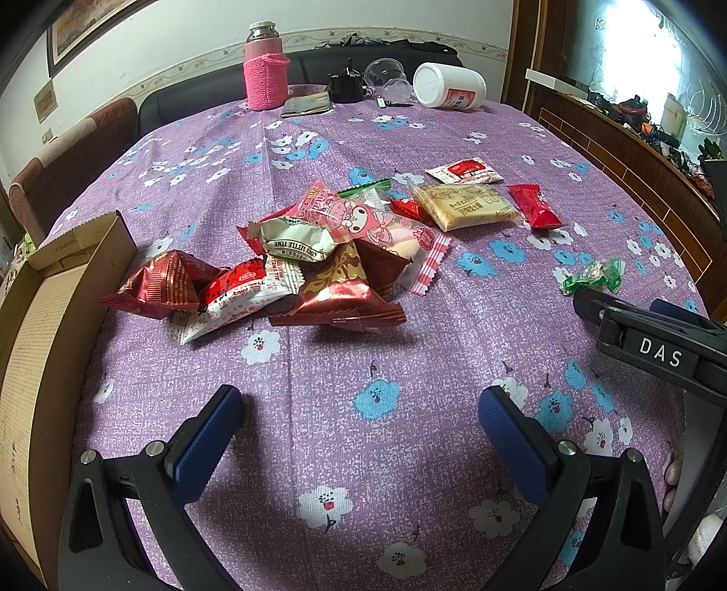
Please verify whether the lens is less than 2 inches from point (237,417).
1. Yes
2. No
2
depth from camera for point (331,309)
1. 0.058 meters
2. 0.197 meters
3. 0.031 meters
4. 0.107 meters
4
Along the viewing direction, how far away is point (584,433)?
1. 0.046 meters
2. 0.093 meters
2
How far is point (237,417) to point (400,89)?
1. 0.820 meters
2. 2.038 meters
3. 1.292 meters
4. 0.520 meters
4
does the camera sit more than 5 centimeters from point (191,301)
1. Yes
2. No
1
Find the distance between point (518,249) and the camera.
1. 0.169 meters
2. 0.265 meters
1
